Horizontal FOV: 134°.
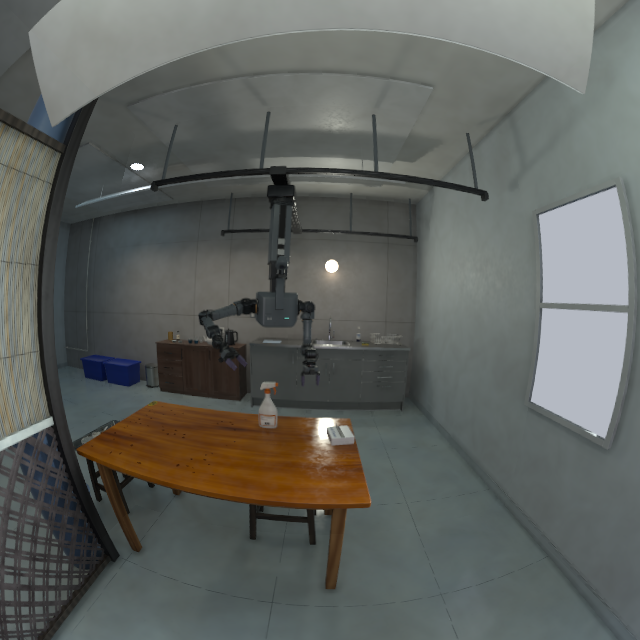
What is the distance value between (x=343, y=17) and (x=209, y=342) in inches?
155.13

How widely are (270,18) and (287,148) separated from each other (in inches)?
95.45

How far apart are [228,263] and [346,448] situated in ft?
11.43

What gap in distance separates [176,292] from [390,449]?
3.84m

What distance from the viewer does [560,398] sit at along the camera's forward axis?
1143 millimetres

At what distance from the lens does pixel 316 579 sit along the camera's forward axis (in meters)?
1.00

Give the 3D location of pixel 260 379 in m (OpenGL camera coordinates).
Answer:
(-0.790, -0.790, -3.511)

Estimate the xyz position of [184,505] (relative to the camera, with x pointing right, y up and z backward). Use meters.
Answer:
(-0.975, -1.335, -1.480)

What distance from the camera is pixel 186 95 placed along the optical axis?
143.6cm

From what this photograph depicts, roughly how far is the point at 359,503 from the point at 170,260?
4412mm

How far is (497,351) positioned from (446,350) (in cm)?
99.6

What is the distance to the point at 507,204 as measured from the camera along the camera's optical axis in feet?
5.56

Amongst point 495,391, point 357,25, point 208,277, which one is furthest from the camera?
point 208,277

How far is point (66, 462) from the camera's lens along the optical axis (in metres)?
0.73

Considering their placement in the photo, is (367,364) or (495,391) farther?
(367,364)

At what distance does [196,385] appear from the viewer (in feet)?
12.15

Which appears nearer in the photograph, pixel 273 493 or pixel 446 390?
pixel 273 493

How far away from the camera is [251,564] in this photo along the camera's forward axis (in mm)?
1072

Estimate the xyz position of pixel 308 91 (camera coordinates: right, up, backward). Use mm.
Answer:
(-87, 1722, -1554)

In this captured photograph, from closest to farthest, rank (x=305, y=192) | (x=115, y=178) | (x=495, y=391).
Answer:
(x=495, y=391) < (x=115, y=178) < (x=305, y=192)

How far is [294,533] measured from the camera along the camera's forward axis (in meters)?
1.38

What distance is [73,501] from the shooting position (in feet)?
2.43

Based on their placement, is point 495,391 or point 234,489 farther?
point 495,391
